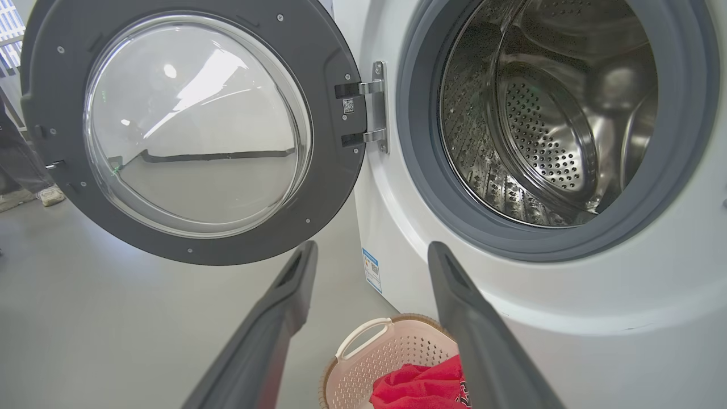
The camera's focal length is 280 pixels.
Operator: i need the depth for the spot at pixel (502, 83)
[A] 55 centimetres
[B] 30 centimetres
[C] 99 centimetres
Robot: A
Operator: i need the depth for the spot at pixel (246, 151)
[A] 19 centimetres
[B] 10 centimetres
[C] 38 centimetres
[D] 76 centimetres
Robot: C
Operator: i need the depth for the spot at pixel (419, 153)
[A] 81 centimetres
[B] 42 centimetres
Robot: B
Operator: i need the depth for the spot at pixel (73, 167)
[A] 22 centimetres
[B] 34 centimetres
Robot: B
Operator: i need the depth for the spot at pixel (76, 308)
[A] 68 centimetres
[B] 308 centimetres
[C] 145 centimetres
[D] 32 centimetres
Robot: A
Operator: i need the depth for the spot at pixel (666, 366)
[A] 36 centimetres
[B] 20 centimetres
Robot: B
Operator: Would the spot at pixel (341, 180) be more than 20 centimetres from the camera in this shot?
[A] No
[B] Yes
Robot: B
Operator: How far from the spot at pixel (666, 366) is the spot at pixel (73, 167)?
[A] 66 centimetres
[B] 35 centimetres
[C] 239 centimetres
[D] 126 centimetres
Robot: A
